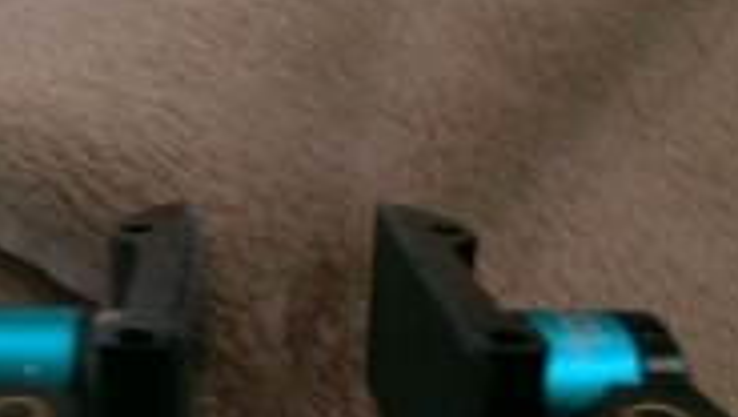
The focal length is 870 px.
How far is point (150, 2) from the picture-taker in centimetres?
14.4

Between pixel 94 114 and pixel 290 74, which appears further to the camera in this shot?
pixel 290 74

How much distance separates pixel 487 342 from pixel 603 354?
0.042 ft

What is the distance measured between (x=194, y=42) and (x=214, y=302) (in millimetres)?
49

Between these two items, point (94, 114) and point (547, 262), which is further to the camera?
point (547, 262)

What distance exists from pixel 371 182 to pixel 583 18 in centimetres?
6.8

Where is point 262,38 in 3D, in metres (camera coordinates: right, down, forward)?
(-0.018, -0.028, 0.144)

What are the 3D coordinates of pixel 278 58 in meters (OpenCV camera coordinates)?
(-0.015, -0.024, 0.143)

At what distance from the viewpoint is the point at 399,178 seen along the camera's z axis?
148 mm

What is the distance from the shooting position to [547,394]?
0.081 m

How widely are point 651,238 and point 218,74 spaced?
8.1 centimetres

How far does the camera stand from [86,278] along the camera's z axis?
0.114 meters

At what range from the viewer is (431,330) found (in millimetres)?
86

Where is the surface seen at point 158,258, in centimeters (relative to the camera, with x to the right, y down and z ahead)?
(-2.2, 0.5, 8.7)

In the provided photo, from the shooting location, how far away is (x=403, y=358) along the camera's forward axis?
93 mm

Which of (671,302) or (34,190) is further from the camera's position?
(671,302)

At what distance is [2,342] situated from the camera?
7.6cm

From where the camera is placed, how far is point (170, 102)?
0.126m

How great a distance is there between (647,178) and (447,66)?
43 millimetres

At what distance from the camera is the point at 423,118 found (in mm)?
158

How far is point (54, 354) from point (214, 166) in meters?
0.049
